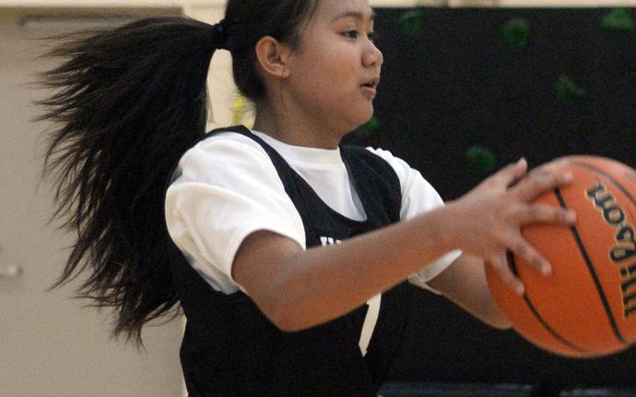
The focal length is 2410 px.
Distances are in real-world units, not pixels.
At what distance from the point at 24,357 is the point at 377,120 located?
2100 millimetres

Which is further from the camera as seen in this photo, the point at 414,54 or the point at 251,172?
the point at 414,54

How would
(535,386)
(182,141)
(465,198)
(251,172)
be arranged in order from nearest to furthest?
(465,198)
(251,172)
(182,141)
(535,386)

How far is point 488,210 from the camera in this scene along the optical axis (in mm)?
3105

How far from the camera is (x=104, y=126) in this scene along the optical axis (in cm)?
478

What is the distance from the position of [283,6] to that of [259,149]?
383 mm

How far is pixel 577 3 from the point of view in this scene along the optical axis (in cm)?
992

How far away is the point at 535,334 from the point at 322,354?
43 cm

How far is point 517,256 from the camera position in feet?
11.3

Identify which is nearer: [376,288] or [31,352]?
[376,288]

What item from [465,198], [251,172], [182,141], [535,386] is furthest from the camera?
[535,386]

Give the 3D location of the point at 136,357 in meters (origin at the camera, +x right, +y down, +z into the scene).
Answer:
(-0.82, 0.72, 10.96)

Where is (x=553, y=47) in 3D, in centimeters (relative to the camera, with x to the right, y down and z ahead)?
(97, -62, 991)

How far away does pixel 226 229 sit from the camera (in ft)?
11.9

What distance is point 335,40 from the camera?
414 cm

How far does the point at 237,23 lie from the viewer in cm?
443

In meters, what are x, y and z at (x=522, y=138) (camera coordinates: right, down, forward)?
(0.85, -0.25, 10.01)

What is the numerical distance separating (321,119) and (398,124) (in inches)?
233

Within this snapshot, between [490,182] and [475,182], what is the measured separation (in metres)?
6.92

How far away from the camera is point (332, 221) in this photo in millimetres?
4032

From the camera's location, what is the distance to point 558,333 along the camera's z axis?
12.0 ft

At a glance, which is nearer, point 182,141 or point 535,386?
point 182,141

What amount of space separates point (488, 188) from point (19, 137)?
318 inches
